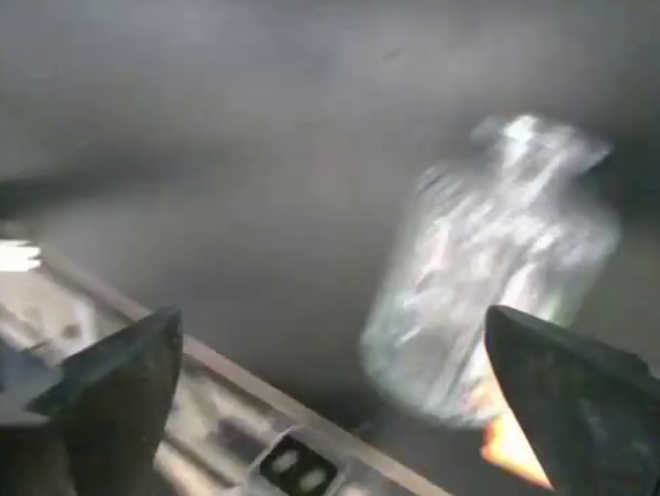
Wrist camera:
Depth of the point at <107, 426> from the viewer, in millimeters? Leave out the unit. 69
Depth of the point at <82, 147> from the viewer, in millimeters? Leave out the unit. 310
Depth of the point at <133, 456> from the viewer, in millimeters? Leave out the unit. 78
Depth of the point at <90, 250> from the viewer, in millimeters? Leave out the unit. 345
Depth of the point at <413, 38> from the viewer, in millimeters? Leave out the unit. 180
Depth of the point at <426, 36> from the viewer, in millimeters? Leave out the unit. 178
